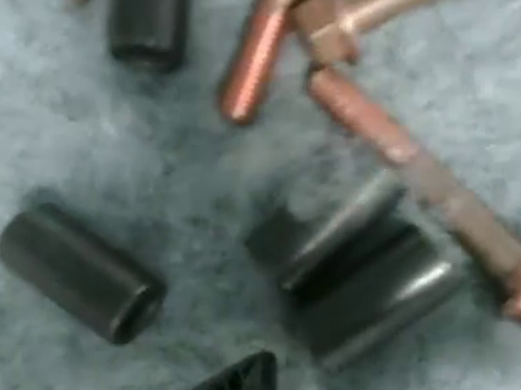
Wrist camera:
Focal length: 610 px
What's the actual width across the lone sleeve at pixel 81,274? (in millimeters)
The lone sleeve at pixel 81,274 is roughly 18 millimeters across.
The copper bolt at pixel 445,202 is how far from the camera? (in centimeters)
In this image, the depth of the copper bolt at pixel 445,202 is roughly 13.8 centimeters.
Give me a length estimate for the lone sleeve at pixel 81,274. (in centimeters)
At full length, the lone sleeve at pixel 81,274 measures close to 3.7 centimeters.
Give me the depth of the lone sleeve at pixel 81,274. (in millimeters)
Seen from the camera, the lone sleeve at pixel 81,274 lies at a depth of 134 millimeters.
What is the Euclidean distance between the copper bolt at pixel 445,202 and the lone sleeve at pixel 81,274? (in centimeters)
The straight-line distance between the copper bolt at pixel 445,202 and the lone sleeve at pixel 81,274 is 8.2 centimeters.
